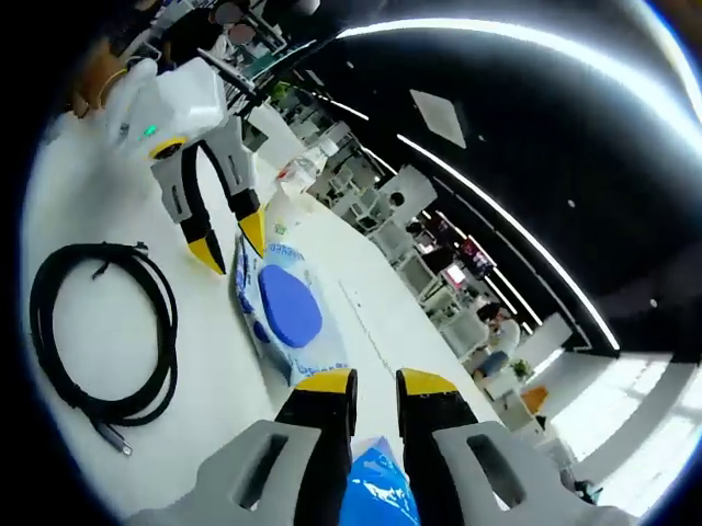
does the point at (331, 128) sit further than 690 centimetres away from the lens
No
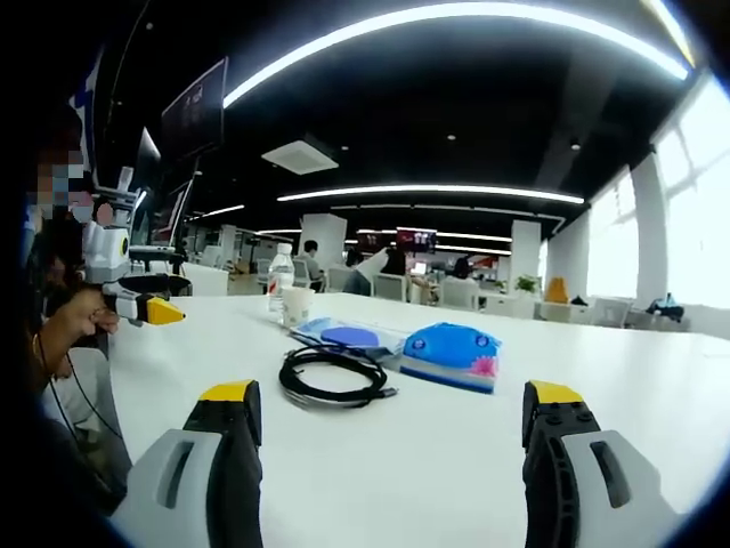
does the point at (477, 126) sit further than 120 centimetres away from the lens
Yes
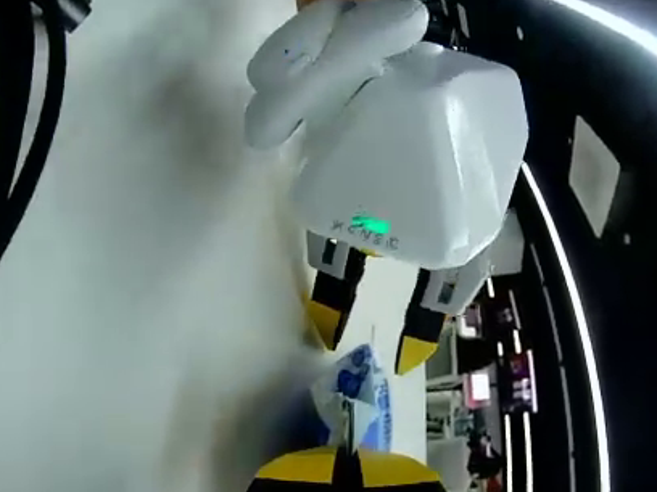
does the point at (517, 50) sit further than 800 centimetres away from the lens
No
